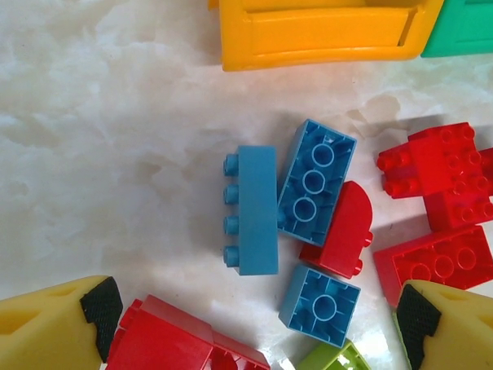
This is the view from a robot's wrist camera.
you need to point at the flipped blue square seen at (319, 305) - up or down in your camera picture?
down
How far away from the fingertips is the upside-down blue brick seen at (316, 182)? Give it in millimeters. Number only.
96
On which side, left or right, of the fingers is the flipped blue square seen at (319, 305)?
right
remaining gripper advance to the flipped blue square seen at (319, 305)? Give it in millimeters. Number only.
54
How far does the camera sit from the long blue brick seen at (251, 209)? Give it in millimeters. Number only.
156
